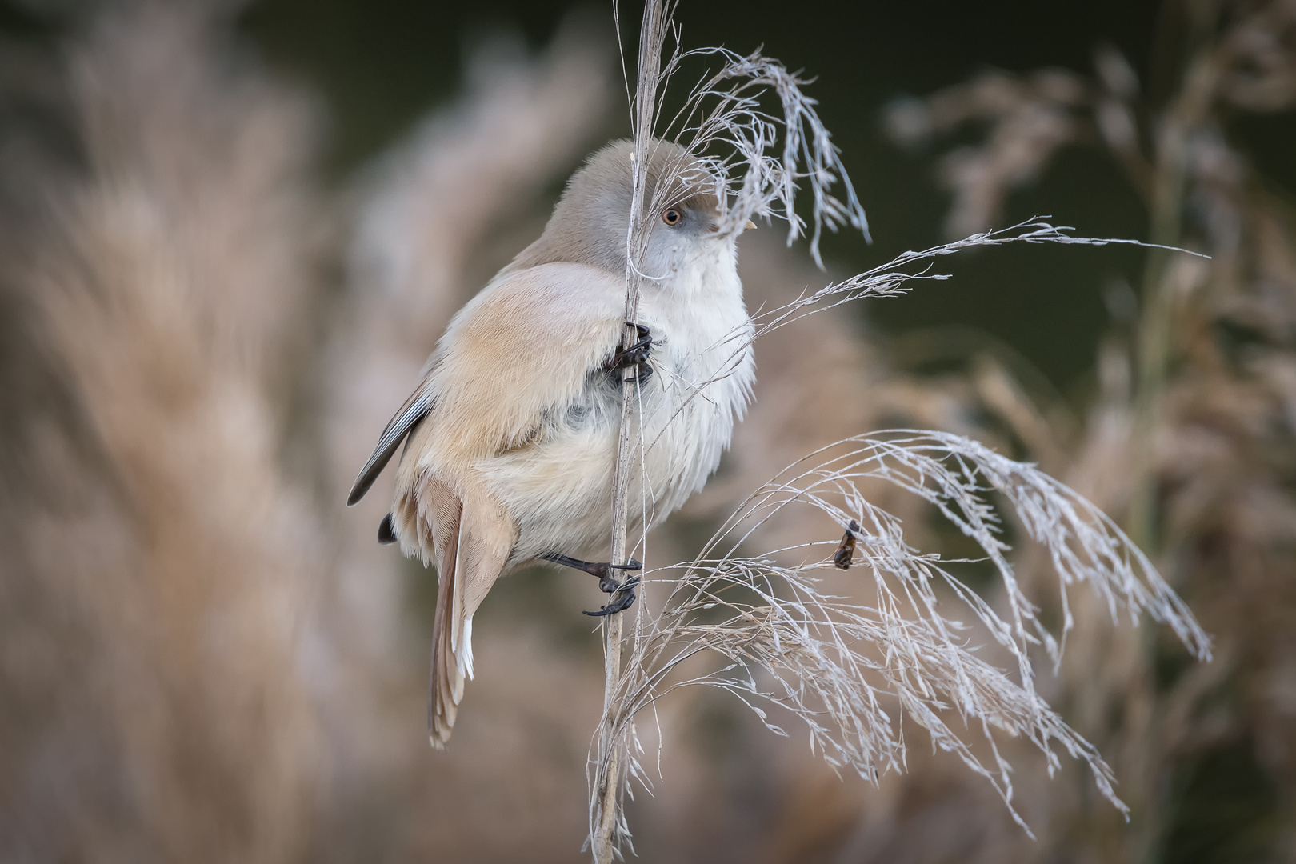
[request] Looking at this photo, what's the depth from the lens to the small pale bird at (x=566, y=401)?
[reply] 26.6 centimeters
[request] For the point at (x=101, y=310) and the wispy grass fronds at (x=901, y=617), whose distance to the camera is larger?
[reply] The point at (x=101, y=310)
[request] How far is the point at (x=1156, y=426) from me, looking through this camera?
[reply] 37.8 centimeters
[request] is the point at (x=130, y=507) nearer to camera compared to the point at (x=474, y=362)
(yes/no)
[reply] No
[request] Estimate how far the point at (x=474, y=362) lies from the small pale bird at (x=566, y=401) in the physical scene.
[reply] 2.2 centimeters
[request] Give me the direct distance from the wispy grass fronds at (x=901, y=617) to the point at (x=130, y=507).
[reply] 24.6 centimeters
